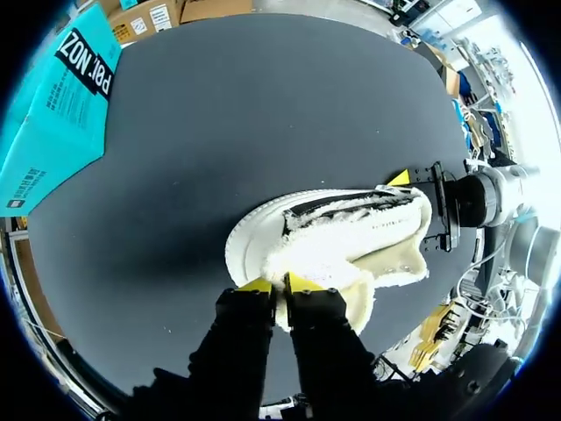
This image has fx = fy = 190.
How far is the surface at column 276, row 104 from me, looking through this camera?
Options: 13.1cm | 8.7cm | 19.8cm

19.8cm

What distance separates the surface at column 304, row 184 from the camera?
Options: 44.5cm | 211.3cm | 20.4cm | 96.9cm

20.4cm

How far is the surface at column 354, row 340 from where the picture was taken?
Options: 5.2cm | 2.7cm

5.2cm

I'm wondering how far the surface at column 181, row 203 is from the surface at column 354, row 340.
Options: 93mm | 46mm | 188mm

188mm

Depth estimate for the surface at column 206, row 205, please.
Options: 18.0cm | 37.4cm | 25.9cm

18.0cm

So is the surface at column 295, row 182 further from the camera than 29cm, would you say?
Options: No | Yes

No

